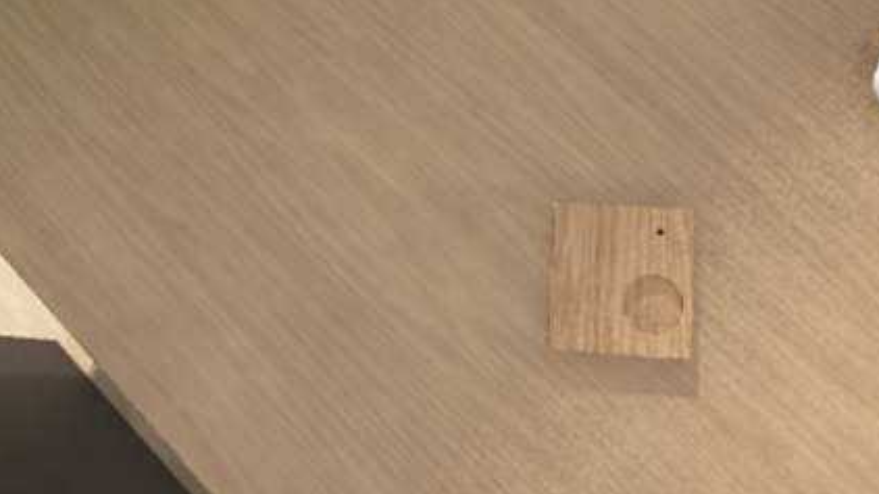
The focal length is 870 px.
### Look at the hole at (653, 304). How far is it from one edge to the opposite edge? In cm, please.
about 3.4cm

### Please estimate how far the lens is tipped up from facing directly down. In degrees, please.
about 10°

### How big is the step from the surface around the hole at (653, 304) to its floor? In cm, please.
about 0.5cm

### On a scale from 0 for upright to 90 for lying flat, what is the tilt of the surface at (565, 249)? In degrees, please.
about 89°

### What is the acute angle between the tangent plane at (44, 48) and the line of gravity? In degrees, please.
about 90°

